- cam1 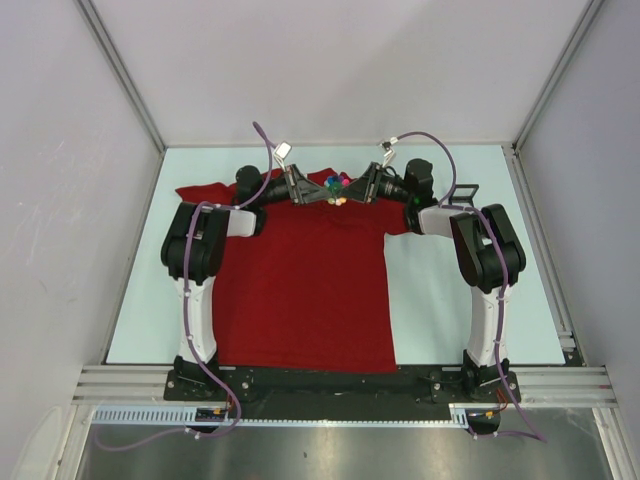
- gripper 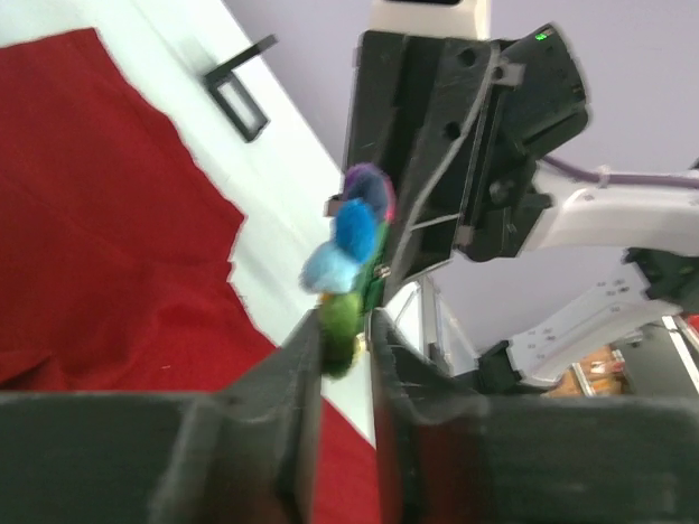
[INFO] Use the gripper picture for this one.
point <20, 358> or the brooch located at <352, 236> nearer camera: The brooch located at <352, 236>.
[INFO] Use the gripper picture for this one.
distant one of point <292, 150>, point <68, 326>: Point <292, 150>.
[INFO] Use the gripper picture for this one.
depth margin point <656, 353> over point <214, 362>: 31.2 inches.
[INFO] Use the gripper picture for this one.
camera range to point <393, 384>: 3.3 inches.
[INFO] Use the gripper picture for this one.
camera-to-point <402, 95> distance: 7.6 inches.
